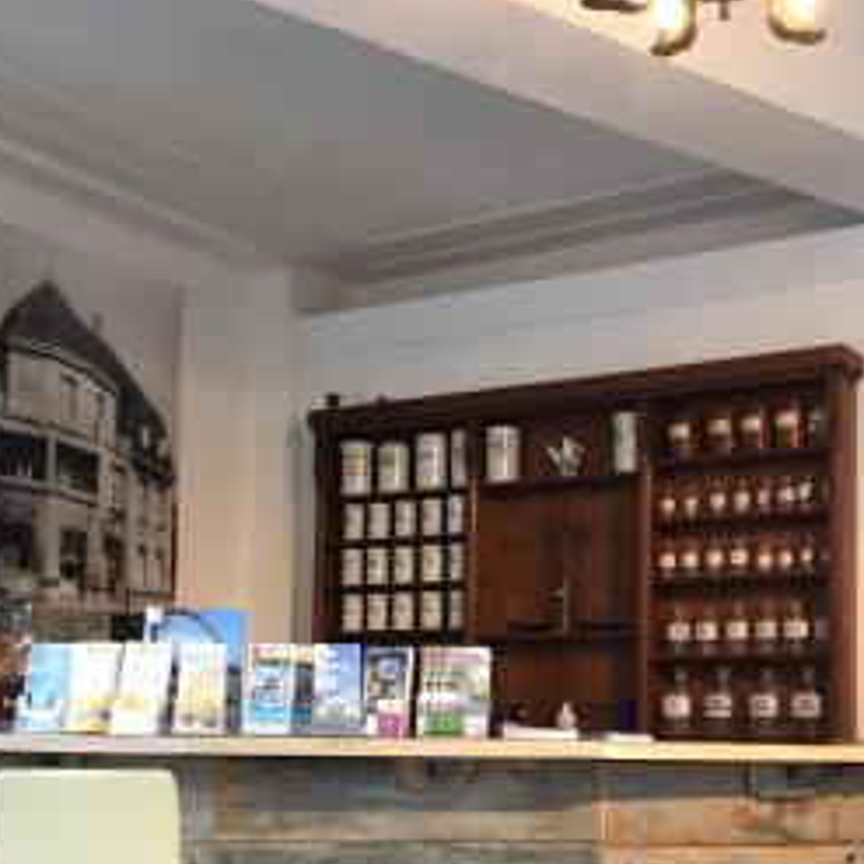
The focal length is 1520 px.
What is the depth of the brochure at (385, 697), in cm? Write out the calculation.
Edges: (389, 645), (386, 738)
Real size ≈ 21.3 cm
Apparent size = √((389 − 386)² + (738 − 645)²) = 93 px
Depth = focal length × real size / apparent size = 1520 × 21.3 / 93 = 348.1 cm
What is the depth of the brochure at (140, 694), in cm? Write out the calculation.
Edges: (145, 641), (136, 735)
Real size ≈ 21.2 cm
Apparent size = √((145 − 136)² + (735 − 641)²) = 94 px
Depth = focal length × real size / apparent size = 1520 × 21.2 / 94 = 342.8 cm
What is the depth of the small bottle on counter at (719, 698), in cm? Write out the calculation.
Edges: (719, 667), (719, 739)
Real size ≈ 29.2 cm
Apparent size = 739 − 667 = 72 px
Depth = focal length × real size / apparent size = 1520 × 29.2 / 72 = 616.4 cm
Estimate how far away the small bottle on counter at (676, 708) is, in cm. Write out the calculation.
Edges: (676, 668), (676, 739)
Real size ≈ 29.1 cm
Apparent size = 739 − 668 = 71 px
Depth = focal length × real size / apparent size = 1520 × 29.1 / 71 = 623.0 cm
